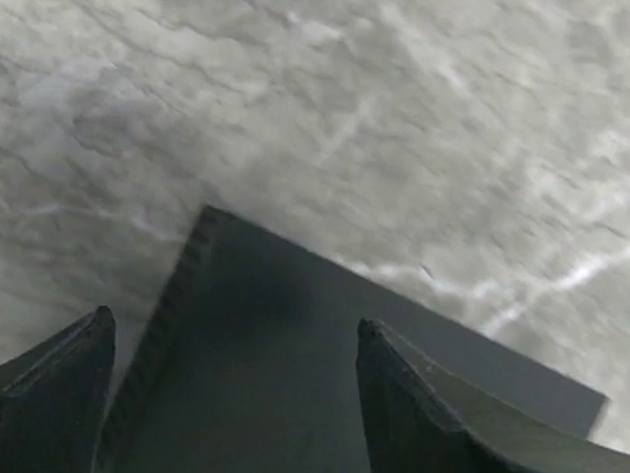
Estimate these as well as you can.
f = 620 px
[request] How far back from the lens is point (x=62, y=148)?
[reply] About 15.2 centimeters.
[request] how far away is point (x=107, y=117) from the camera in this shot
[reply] About 15.6 centimeters.
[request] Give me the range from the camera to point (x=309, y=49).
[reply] About 17.9 centimeters.
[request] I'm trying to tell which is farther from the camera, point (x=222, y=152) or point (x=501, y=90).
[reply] Point (x=501, y=90).
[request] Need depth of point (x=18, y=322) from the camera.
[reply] About 15.2 centimeters.
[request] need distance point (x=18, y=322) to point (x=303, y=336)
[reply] About 7.4 centimeters.
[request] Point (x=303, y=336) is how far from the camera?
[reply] About 16.4 centimeters.
